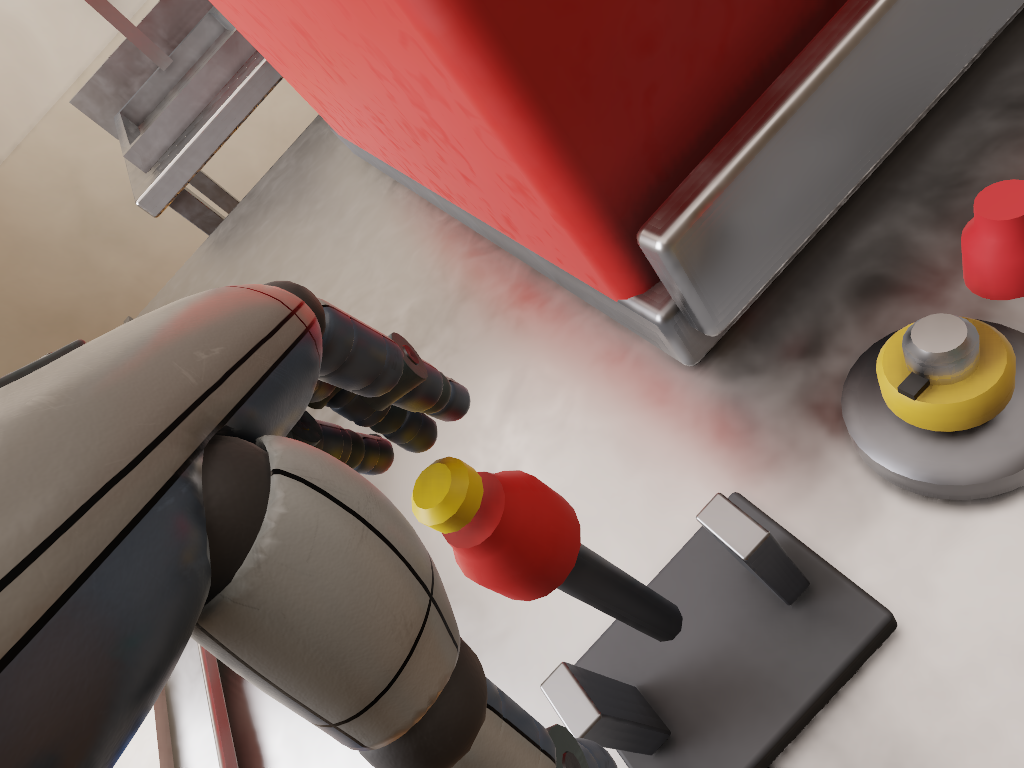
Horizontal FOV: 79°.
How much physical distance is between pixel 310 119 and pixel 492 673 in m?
3.663

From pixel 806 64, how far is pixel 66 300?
3.915 meters

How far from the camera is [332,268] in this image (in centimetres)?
101.5

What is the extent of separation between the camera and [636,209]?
1.489 ft

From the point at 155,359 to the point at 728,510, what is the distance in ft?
1.001

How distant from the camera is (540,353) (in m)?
0.653

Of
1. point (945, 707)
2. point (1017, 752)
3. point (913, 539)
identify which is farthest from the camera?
point (913, 539)

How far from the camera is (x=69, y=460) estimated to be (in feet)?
0.201

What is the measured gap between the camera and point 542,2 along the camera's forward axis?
0.346 m

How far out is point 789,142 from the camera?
42.2 cm

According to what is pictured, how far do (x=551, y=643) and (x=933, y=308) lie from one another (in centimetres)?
38.1

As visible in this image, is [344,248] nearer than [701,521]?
No

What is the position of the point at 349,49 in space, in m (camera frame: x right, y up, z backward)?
(-0.132, 0.273, -0.505)

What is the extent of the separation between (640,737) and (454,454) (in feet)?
1.140

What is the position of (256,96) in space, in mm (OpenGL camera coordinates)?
(-627, 705, -1520)

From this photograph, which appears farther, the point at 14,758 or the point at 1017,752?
the point at 1017,752

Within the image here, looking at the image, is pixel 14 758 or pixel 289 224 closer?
pixel 14 758

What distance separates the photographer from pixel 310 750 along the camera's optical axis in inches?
22.26

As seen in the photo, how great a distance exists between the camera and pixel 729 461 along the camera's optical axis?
48.1cm

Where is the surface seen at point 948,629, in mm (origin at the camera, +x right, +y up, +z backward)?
(252, -142, -358)

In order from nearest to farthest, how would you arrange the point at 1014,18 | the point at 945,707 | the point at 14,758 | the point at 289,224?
the point at 14,758 < the point at 945,707 < the point at 1014,18 < the point at 289,224

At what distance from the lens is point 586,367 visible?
0.608m

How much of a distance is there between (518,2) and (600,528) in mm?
379
